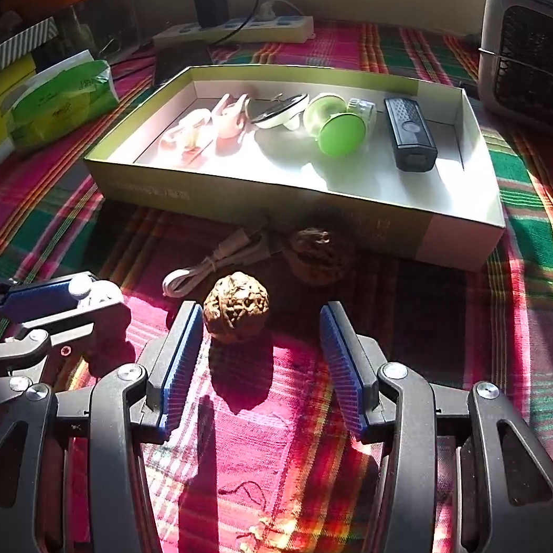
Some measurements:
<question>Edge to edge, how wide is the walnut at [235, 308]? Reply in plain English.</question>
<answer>Probably around 2.6 centimeters.</answer>
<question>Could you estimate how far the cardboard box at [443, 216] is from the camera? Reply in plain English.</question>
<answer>Approximately 12.1 centimeters.</answer>
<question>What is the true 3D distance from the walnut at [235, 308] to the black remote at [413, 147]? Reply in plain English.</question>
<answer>I'd say 13.9 centimeters.</answer>
